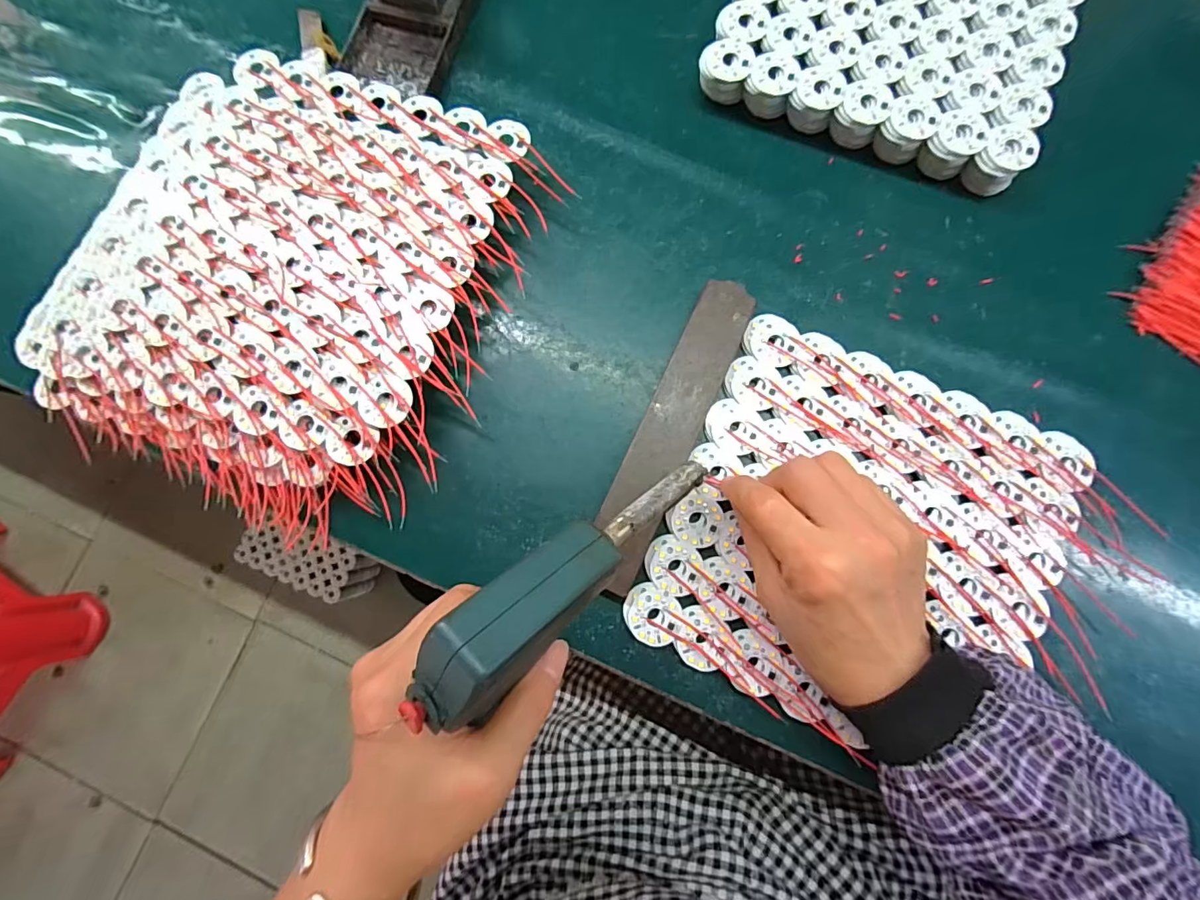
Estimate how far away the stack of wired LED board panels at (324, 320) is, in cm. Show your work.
Endpoints: (467, 106), (259, 524)
Real span ≈ 30.0 cm
Span in the image = √((467 − 259)² + (524 − 106)²) = 467 px
Focal length ≈ 510 px
Distance from the camera = focal length × real span ÷ span in the image = 510 × 30.0 ÷ 467 = 32.8 cm
